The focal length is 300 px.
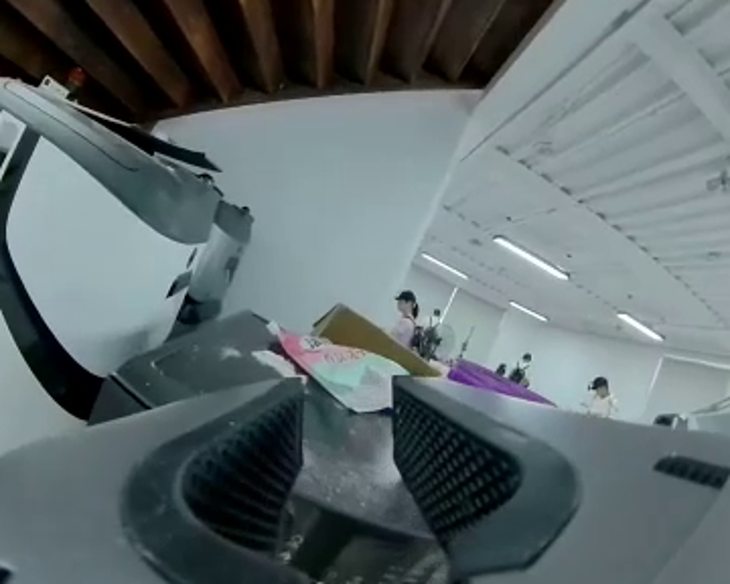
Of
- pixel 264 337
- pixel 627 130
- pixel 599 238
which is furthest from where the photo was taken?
pixel 599 238

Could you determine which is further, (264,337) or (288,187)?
(288,187)

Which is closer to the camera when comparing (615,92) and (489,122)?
(615,92)

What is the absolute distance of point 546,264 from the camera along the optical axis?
3.428 meters

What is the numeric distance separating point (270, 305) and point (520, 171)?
2.249 metres

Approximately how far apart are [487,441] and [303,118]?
5.675 feet

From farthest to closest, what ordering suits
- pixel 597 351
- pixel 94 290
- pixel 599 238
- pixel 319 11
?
pixel 597 351
pixel 599 238
pixel 319 11
pixel 94 290

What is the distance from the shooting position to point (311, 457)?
33.3 centimetres

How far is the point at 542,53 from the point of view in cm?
104.6

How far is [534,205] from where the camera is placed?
108.34 inches

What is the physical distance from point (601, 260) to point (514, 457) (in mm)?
4125

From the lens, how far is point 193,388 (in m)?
0.329

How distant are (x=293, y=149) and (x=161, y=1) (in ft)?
3.051

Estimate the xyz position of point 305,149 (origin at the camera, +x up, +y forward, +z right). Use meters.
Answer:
(0.749, 1.475, -0.316)

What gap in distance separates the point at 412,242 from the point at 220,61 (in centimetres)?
138.7

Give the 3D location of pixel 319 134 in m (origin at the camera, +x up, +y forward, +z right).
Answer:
(0.835, 1.479, -0.243)

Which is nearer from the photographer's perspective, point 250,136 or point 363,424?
point 363,424

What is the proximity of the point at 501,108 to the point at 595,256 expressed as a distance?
2523mm

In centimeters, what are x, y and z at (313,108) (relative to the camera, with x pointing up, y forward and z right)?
(99.8, 146.2, -28.1)

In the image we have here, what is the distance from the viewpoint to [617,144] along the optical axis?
1.557 m

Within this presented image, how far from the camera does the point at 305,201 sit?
1502 mm

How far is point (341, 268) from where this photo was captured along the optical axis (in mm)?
1598

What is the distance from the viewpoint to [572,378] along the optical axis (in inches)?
183.43
